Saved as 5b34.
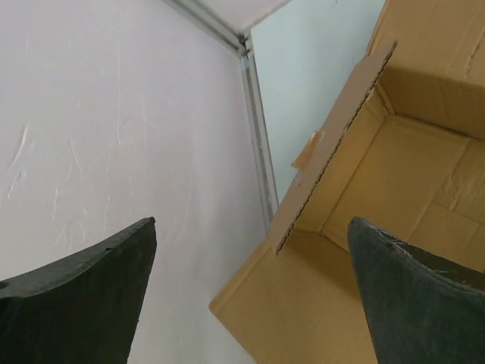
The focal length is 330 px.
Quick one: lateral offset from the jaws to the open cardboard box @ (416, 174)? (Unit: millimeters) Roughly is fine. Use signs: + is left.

-196

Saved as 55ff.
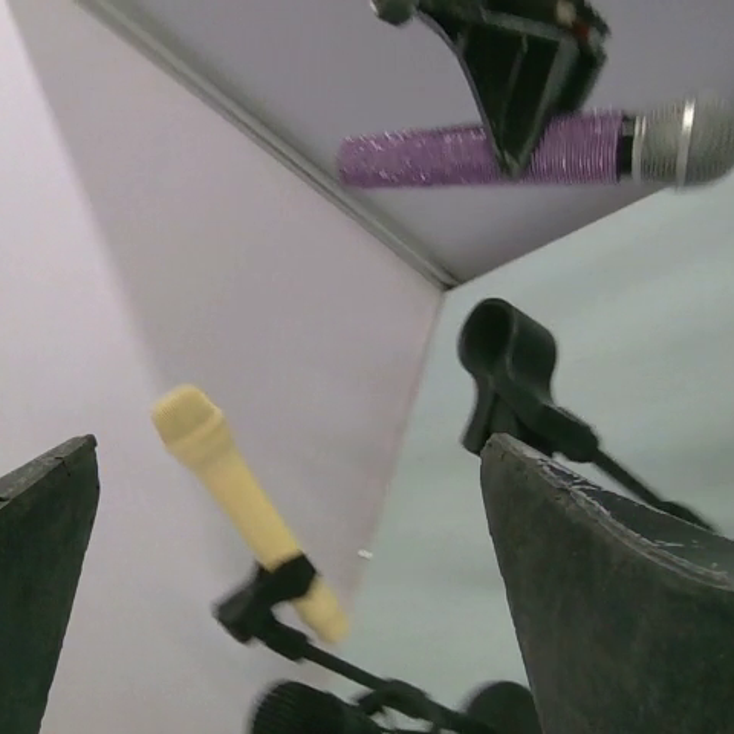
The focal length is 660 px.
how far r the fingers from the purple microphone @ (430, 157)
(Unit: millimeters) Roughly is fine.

325

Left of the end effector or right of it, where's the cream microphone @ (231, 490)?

left

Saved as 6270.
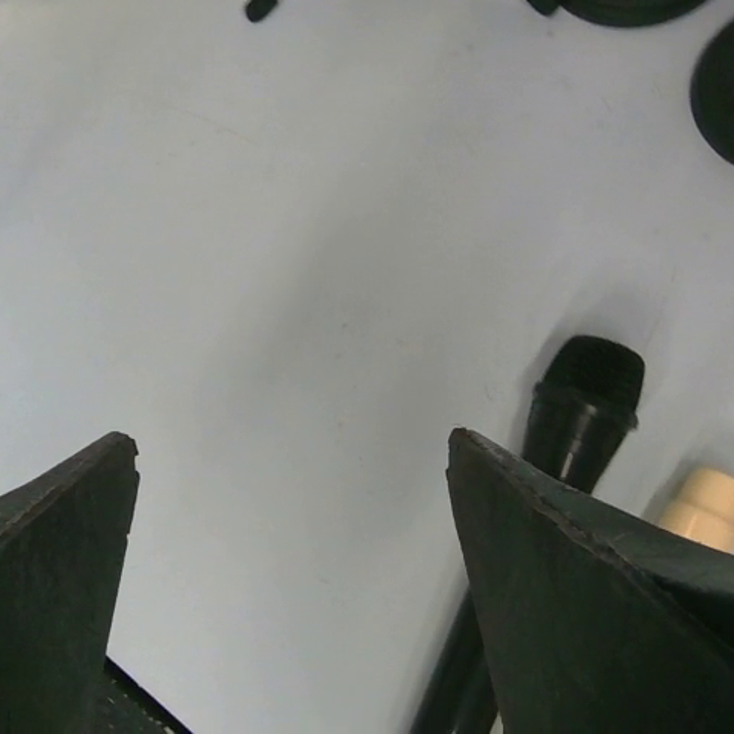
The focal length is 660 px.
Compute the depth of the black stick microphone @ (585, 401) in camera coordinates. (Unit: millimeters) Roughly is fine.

302

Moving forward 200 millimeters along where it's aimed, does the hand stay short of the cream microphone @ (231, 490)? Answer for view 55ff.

No.

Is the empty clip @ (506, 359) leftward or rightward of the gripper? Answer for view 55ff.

right

